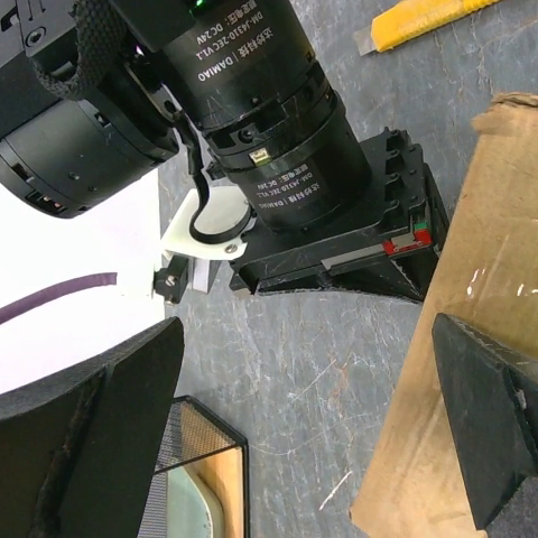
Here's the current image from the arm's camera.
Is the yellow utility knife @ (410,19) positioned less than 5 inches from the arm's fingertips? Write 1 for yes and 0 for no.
0
